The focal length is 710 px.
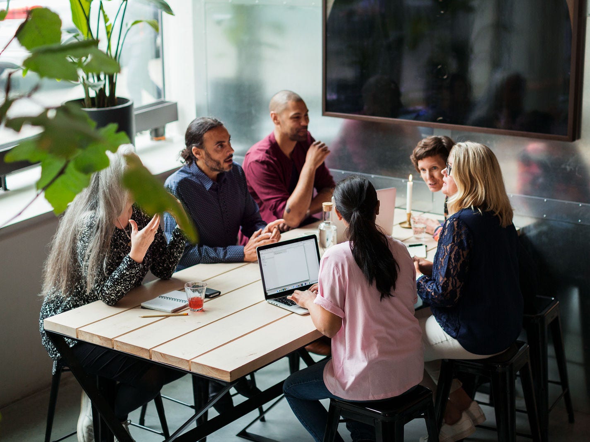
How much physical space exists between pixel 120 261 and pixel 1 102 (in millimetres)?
2191

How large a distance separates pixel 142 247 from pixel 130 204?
16cm

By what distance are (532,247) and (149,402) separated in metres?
2.04

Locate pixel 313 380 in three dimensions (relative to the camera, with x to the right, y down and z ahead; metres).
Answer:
(0.06, 0.55, 2.43)

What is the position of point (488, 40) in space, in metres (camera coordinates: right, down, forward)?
(0.91, -0.85, 3.33)

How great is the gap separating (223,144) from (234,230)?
1.38 feet

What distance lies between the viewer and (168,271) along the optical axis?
2.77 meters

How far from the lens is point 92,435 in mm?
2683

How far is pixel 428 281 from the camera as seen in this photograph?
2.55 m

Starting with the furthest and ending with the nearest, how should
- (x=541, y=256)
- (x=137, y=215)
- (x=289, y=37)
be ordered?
(x=289, y=37), (x=541, y=256), (x=137, y=215)

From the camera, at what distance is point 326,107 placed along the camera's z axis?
3.97 m

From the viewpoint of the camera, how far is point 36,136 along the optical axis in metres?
0.48

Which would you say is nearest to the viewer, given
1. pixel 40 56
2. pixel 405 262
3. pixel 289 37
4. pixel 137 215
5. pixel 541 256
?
pixel 40 56

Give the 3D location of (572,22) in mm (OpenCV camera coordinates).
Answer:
(1209, -862, 3070)

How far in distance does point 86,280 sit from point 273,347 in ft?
2.74

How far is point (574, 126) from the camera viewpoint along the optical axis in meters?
3.17

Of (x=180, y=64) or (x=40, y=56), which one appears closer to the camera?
(x=40, y=56)

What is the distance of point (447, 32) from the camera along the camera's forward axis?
11.3 feet

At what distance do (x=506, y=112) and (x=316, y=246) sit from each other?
1.30 metres

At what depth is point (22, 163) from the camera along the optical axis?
3.27 meters

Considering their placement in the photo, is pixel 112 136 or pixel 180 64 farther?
pixel 180 64

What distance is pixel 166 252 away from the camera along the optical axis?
2804 millimetres

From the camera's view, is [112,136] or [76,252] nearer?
[112,136]
